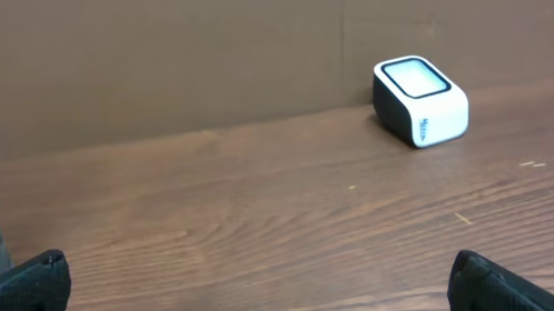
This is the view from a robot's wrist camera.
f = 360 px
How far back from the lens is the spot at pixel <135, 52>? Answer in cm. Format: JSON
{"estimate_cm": 57.3}
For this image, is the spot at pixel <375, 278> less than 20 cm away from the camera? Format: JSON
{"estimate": false}
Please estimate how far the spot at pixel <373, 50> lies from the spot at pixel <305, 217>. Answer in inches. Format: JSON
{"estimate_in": 13.4}
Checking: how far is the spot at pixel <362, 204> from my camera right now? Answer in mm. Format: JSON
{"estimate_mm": 416}
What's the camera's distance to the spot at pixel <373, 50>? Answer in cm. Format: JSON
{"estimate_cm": 60.6}
